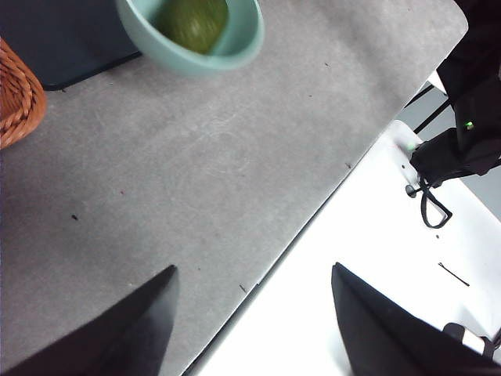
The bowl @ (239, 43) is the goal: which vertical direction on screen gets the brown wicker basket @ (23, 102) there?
Up.

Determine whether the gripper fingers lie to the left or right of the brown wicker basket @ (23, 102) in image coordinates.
Right.

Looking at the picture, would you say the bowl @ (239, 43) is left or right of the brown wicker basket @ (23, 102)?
Right.

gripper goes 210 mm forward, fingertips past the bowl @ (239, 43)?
No.

